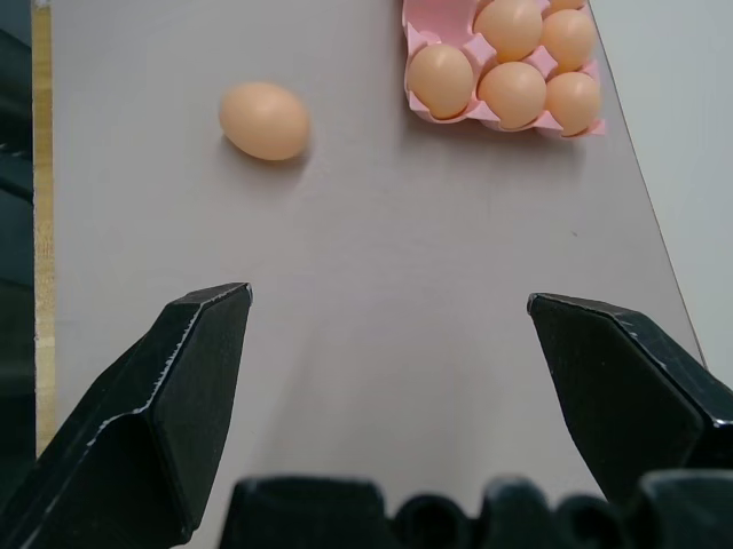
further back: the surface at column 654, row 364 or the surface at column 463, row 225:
The surface at column 463, row 225
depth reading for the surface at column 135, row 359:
6.3 centimeters
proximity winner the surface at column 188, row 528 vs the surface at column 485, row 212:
The surface at column 188, row 528
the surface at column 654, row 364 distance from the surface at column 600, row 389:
1.4 centimeters
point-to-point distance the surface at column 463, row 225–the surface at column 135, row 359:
22.4 centimeters
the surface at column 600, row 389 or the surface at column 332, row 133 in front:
The surface at column 600, row 389
